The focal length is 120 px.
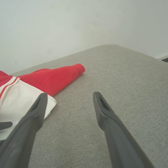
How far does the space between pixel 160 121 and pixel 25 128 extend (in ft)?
0.662

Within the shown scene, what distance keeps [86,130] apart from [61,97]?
0.098 meters

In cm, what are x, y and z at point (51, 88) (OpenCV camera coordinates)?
(-7.2, 1.1, 25.1)

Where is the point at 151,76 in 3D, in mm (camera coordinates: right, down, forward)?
(153, -16, 276)

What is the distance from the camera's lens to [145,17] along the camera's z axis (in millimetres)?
718

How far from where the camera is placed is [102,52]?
1.482ft

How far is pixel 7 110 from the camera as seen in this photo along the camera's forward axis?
19.7cm

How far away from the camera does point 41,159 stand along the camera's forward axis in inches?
6.11

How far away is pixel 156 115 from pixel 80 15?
598mm

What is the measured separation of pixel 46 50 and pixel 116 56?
406 millimetres

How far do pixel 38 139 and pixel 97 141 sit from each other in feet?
0.319

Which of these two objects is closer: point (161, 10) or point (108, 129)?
point (108, 129)

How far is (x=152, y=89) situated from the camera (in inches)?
9.57

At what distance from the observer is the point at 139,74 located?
0.288 meters

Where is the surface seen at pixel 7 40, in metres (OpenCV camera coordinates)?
(-0.384, -0.220, 0.554)

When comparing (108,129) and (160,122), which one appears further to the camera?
(160,122)

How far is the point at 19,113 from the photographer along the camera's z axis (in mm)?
204

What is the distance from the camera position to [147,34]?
30.47 inches

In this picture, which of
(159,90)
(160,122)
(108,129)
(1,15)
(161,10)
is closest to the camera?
(108,129)

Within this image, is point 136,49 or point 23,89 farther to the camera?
point 136,49

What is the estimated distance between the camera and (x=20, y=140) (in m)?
0.059

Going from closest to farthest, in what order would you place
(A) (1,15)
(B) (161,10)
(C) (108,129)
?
(C) (108,129) < (A) (1,15) < (B) (161,10)

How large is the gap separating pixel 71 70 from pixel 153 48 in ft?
2.533
